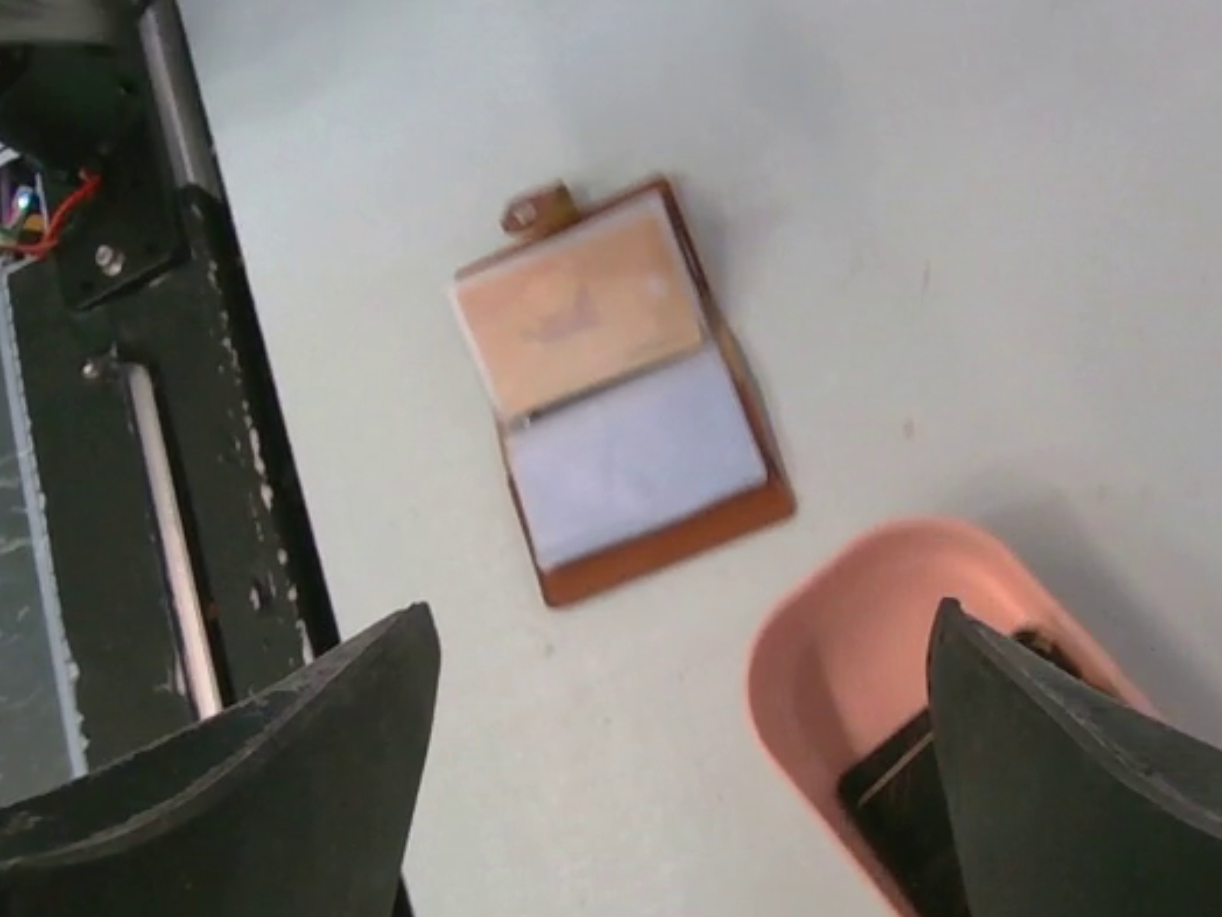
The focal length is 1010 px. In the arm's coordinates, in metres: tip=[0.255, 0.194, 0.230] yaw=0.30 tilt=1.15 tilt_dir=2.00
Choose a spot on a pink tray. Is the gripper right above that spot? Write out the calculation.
Pink tray: at (843, 640)
Going straight down, the gripper lands at: (852, 705)
Offset right in the image ≈ -0.002 m
Offset up in the image ≈ 0.021 m
Image right, in the arm's axes = (cos(yaw), sin(yaw)) = (cos(0.30), sin(0.30)) = (0.955, 0.296)
Image up, in the arm's axes = (-sin(yaw), cos(yaw)) = (-0.296, 0.955)
Move = offset right · image right + offset up · image up = -0.002 · (0.955, 0.296) + 0.021 · (-0.296, 0.955) = (-0.008, 0.019) m
Goal = tip + move = (0.255, 0.194) + (-0.008, 0.019) = (0.247, 0.213) m
Distance to move = √((-0.008)² + 0.019²) = 0.021 m
Lined up (within 0.02 m)? 0.021 ≥ 0.02, so no
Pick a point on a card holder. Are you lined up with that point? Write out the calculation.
Card holder: at (567, 388)
Going straight down, the gripper lands at: (852, 705)
Offset right in the image ≈ -0.106 m
Offset up in the image ≈ 0.125 m
Image right, in the arm's axes = (cos(yaw), sin(yaw)) = (cos(0.30), sin(0.30)) = (0.955, 0.296)
Image up, in the arm's axes = (-sin(yaw), cos(yaw)) = (-0.296, 0.955)
Move = offset right · image right + offset up · image up = -0.106 · (0.955, 0.296) + 0.125 · (-0.296, 0.955) = (-0.138, 0.088) m
Goal = tip + move = (0.255, 0.194) + (-0.138, 0.088) = (0.117, 0.282) m
Distance to move = √((-0.138)² + 0.088²) = 0.164 m
Lined up (within 0.02 m)? 0.164 ≥ 0.02, so no
